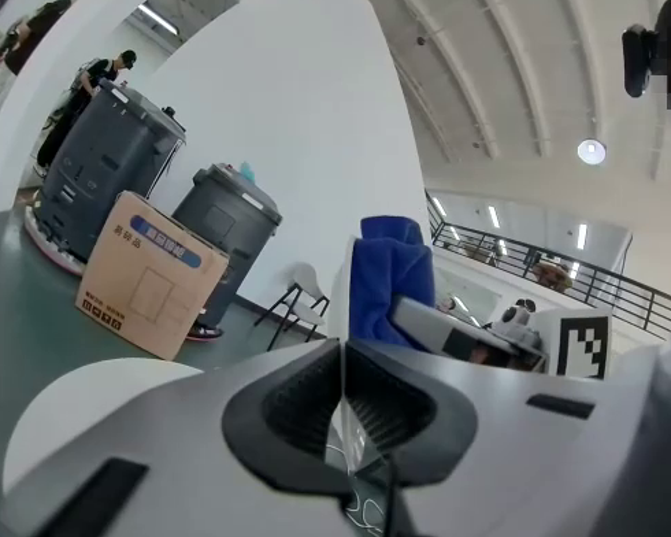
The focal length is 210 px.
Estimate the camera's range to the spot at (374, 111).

Approximately 6.2 ft.

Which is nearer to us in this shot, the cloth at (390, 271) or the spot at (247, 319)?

Looks like the cloth at (390, 271).

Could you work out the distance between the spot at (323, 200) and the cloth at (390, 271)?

My estimate is 6.6 ft.

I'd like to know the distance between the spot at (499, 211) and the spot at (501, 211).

~0.3 ft

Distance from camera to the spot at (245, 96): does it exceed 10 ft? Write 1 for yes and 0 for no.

0

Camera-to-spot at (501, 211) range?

Looks like 17.8 ft.

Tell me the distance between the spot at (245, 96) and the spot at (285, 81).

About 1.3 ft apart.

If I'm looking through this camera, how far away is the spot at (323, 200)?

Maybe 6.7 ft.

